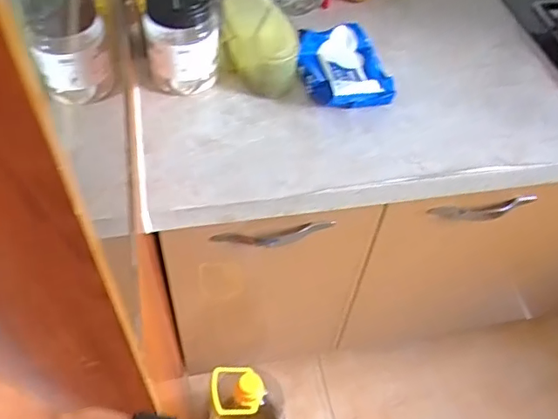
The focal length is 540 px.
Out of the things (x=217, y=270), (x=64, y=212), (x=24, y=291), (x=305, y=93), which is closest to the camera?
(x=64, y=212)

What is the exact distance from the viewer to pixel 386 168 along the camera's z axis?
0.812 metres

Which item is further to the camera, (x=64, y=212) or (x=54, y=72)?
(x=54, y=72)

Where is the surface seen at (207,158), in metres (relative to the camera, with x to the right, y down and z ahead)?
(-0.106, -0.076, 0.806)

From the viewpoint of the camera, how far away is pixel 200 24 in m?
0.816

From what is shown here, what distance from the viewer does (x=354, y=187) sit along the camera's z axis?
2.577 feet

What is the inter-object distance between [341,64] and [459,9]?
0.325m

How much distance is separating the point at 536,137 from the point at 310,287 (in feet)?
1.989

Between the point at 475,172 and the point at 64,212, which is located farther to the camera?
the point at 475,172

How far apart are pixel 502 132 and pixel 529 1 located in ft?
1.259

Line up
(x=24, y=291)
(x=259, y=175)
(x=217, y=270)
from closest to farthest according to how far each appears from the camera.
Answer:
(x=24, y=291) < (x=259, y=175) < (x=217, y=270)

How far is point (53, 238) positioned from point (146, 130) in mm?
524

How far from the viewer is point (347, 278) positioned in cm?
129.1

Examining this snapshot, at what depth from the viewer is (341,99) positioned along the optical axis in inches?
33.90

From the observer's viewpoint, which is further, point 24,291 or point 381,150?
point 381,150

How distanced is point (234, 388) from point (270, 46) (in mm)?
633

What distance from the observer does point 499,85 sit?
3.188ft

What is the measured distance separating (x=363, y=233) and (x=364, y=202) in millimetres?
445

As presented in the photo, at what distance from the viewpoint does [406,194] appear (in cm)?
81.3

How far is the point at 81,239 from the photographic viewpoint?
322 mm

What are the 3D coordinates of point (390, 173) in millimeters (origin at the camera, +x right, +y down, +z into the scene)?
(165, -54, 803)

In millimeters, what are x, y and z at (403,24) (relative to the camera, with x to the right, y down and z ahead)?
(255, -380, 1112)

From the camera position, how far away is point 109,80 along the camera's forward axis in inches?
34.13
